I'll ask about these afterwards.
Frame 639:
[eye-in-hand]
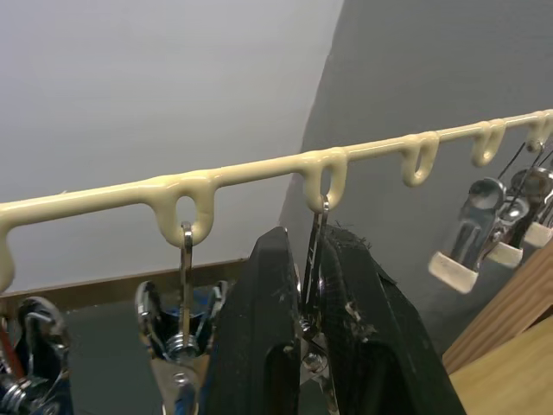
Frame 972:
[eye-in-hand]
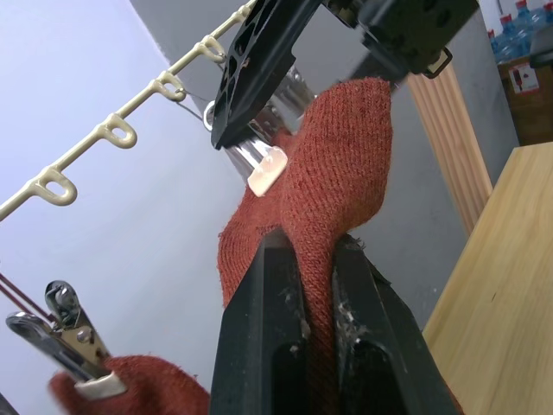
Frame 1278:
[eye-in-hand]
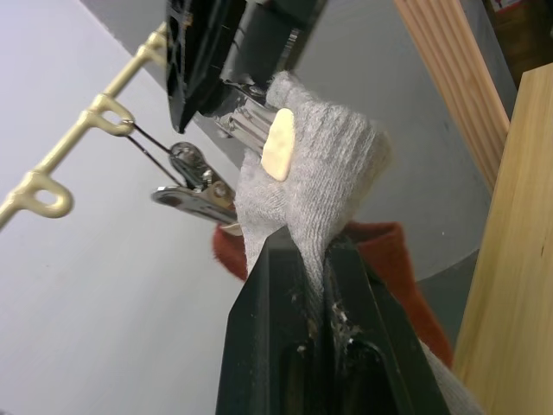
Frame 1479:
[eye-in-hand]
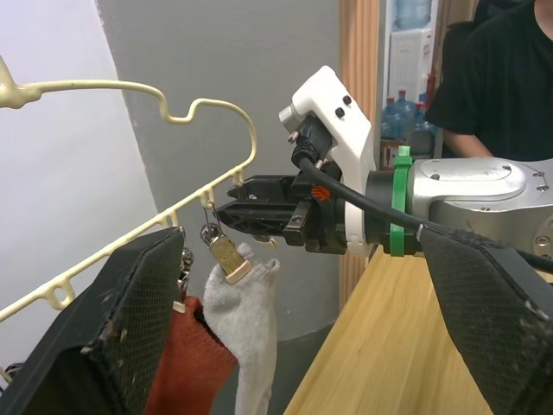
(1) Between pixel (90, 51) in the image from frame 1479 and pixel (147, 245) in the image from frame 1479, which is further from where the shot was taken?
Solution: pixel (90, 51) in the image from frame 1479
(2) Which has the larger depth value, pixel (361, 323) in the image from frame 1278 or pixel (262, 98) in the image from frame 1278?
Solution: pixel (262, 98) in the image from frame 1278
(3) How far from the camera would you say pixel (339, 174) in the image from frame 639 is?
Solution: 0.102m
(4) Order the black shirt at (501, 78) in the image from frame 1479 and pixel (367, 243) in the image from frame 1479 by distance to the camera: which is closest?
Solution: pixel (367, 243) in the image from frame 1479
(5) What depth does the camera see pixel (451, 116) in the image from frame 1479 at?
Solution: 0.901m
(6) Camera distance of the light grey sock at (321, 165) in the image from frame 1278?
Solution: 0.077m
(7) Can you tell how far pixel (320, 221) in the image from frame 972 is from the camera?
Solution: 0.076m
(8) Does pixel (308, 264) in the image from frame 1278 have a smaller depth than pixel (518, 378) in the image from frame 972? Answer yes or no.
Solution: yes
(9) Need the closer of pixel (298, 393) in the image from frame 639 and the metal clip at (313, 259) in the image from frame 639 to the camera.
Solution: pixel (298, 393) in the image from frame 639
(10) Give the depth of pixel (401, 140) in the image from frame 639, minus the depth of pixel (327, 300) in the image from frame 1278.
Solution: 0.048m
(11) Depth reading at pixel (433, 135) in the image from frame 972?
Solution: 0.371m
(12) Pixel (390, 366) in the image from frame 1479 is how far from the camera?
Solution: 0.350m
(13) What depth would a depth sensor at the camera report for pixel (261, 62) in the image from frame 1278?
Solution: 0.113m
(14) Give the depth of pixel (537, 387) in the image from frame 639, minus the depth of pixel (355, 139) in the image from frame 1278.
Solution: 0.249m
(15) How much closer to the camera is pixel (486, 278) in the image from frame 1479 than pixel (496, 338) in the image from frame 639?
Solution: 0.338m
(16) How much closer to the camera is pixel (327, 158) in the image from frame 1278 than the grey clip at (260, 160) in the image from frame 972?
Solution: 0.062m
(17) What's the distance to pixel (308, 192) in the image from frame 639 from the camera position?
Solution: 0.100m
